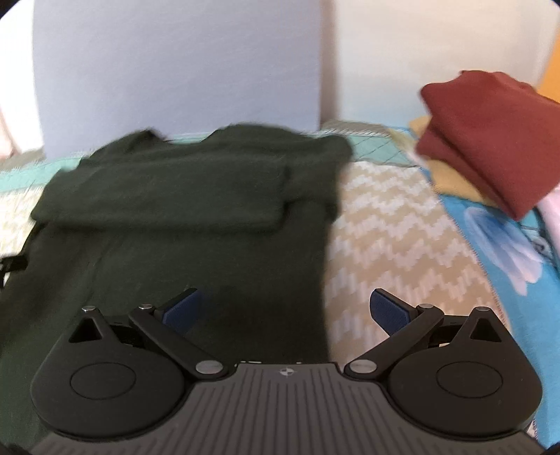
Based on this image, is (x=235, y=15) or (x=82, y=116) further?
(x=82, y=116)

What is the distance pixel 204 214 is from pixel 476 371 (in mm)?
215

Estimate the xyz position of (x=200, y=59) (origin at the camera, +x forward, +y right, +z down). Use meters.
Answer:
(0.326, -0.126, -0.263)

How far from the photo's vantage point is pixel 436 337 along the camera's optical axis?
7.8 centimetres

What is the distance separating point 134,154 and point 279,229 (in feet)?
0.822

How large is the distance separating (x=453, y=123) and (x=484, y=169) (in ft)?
0.205

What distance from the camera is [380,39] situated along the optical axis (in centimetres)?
35.6

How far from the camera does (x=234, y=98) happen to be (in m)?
0.363

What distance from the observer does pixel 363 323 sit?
16.9 centimetres

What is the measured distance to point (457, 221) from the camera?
242 millimetres

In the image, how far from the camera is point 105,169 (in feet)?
0.904

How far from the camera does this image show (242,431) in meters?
0.037

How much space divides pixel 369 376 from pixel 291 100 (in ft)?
1.273

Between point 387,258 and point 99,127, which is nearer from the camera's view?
point 387,258

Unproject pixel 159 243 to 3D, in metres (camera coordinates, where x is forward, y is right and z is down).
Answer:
(0.205, -0.104, 0.011)

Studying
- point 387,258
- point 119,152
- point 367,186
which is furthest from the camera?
point 119,152

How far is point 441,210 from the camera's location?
0.258m

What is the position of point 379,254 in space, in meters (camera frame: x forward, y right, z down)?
(0.214, 0.083, 0.021)

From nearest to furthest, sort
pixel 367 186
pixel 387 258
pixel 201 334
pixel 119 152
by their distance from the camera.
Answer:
pixel 201 334
pixel 387 258
pixel 367 186
pixel 119 152

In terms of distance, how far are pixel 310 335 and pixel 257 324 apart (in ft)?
0.113

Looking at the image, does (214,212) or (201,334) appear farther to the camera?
(214,212)

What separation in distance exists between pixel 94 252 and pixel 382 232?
27.4cm

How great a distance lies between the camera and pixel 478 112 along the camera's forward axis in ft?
0.691
